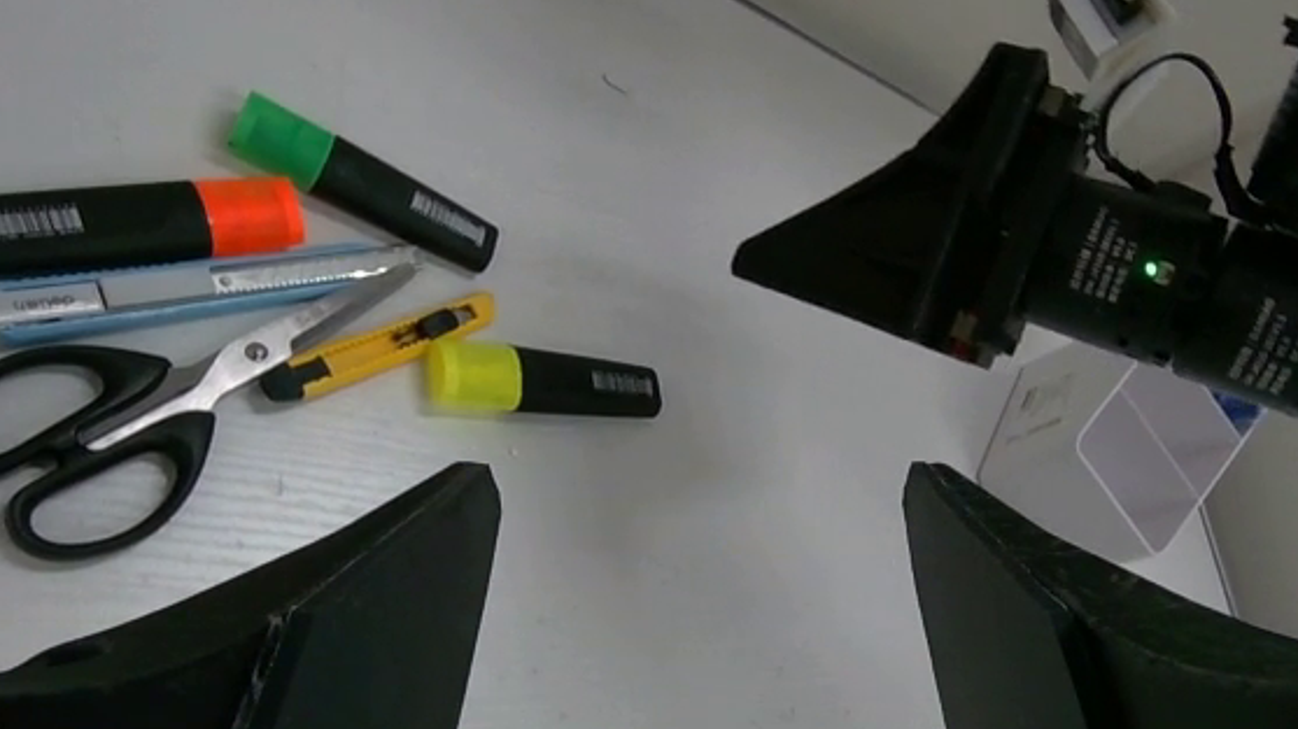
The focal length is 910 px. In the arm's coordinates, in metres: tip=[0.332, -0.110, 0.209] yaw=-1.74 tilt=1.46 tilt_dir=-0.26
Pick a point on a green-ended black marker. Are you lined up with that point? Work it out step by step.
Green-ended black marker: pixel (273, 136)
Spot straight below the gripper: (310, 689)
Offset right in the picture: about -0.063 m
Offset up in the picture: about 0.182 m
Picture right, in the arm's axes = (cos(yaw), sin(yaw)) = (cos(-1.74), sin(-1.74)) = (-0.168, -0.986)
Picture up, in the arm's axes = (-sin(yaw), cos(yaw)) = (0.986, -0.168)
Move = offset right * picture right + offset up * picture up = -0.063 * (-0.168, -0.986) + 0.182 * (0.986, -0.168) = (0.190, 0.032) m
Goal = tip + move = (0.332, -0.110) + (0.190, 0.032) = (0.522, -0.078) m
Distance to move = sqrt(0.190^2 + 0.032^2) = 0.193 m
Lined up (within 0.02 m)? 0.193 >= 0.02, so no
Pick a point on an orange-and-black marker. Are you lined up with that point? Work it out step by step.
Orange-and-black marker: pixel (145, 222)
Spot straight below the gripper: (310, 689)
Offset right in the picture: about -0.088 m
Offset up in the picture: about 0.129 m
Picture right, in the arm's axes = (cos(yaw), sin(yaw)) = (cos(-1.74), sin(-1.74)) = (-0.168, -0.986)
Picture up, in the arm's axes = (-sin(yaw), cos(yaw)) = (0.986, -0.168)
Move = offset right * picture right + offset up * picture up = -0.088 * (-0.168, -0.986) + 0.129 * (0.986, -0.168) = (0.142, 0.065) m
Goal = tip + move = (0.332, -0.110) + (0.142, 0.065) = (0.474, -0.045) m
Distance to move = sqrt(0.142^2 + 0.065^2) = 0.156 m
Lined up (within 0.02 m)? 0.156 >= 0.02, so no
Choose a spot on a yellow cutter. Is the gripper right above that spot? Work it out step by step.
Yellow cutter: pixel (346, 362)
Spot straight below the gripper: (310, 689)
Offset right in the picture: about -0.016 m (measured in the arm's xy plane; from this camera angle, the point appears right of the landing spot)
Offset up in the picture: about 0.110 m
Picture right, in the arm's axes = (cos(yaw), sin(yaw)) = (cos(-1.74), sin(-1.74)) = (-0.168, -0.986)
Picture up, in the arm's axes = (-sin(yaw), cos(yaw)) = (0.986, -0.168)
Move = offset right * picture right + offset up * picture up = -0.016 * (-0.168, -0.986) + 0.110 * (0.986, -0.168) = (0.111, -0.003) m
Goal = tip + move = (0.332, -0.110) + (0.111, -0.003) = (0.443, -0.113) m
Distance to move = sqrt(0.111^2 + (-0.003)^2) = 0.111 m
Lined up (within 0.02 m)? 0.111 >= 0.02, so no
